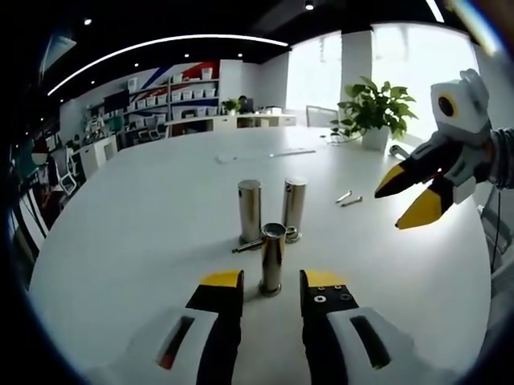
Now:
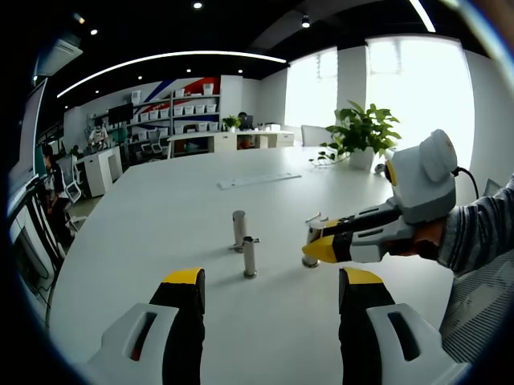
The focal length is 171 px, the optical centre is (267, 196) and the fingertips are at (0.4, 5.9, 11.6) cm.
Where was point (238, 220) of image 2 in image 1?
[248, 195]
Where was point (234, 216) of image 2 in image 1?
[241, 187]
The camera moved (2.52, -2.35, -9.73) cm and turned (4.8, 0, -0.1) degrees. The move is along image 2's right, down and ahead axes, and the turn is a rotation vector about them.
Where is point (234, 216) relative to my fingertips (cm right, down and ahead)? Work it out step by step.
Match in image 1: (241, 187)
Lens distortion: small
Corrected for the turn = (241, 187) rotated by (-4.8, 0, 0.1) degrees = (241, 201)
Disparity in y = 201 - 216 = -15 px
Pixels from centre = 201 - 196 = 5 px
Depth = (focal length * move down - pixels from centre * move ahead) / disparity = (171 * (-2.35) - 5 * (-9.73)) / (-15) = (-401.85 - (-48.65)) / (-15) = -353.2 / (-15) = 23.5 cm
Right of the camera = (x - centre x) * depth / focal length = (234 - 267) * 23.5 / 171 = -4.5 cm
Down from the camera = (y - centre y) * depth / focal length = (216 - 196) * 23.5 / 171 = 2.7 cm
From the fingertips = (right, down, depth) - fingertips = (-4.5, 2.7, 23.5) - (0.4, 5.9, 11.6) = (-4.9, -3.2, 11.9) cm
Would closing now pinch that exact spot? no
